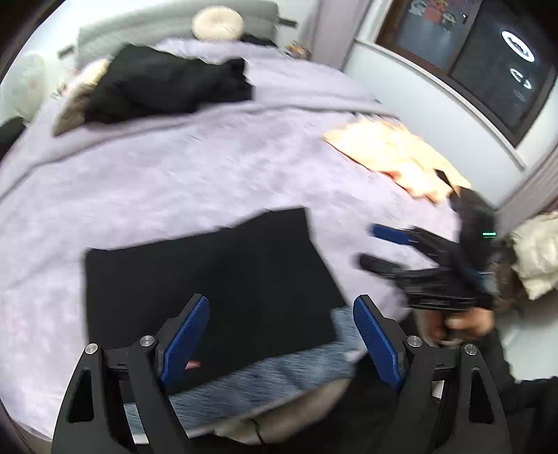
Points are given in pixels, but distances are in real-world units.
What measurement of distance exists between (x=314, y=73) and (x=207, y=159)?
90.7 cm

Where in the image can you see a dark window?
[488, 63]

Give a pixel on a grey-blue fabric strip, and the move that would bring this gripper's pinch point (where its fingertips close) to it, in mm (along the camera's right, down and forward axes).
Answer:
(262,384), offset (-19, 126, 70)

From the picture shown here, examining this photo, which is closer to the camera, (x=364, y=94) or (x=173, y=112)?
(x=173, y=112)

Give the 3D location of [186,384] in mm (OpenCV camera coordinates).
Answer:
(-100, 156, 180)

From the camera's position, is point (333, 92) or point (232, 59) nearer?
point (232, 59)

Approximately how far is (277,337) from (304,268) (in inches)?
3.81

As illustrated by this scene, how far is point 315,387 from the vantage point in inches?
8.36

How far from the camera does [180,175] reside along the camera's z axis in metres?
0.34

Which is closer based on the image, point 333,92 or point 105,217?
point 105,217

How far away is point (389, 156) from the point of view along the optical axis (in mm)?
523

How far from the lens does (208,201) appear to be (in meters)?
0.33

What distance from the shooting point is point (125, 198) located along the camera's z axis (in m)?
0.29

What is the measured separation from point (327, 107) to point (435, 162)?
1.528 feet

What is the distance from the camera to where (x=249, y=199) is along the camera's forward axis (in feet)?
1.15

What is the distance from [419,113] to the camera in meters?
1.02

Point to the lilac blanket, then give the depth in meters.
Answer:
(157, 175), 0.330 meters

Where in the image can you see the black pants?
[209,279]

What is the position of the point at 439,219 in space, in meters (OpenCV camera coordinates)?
(0.443, -0.057, 0.474)

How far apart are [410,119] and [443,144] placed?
0.30 metres

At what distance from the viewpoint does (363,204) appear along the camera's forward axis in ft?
1.35
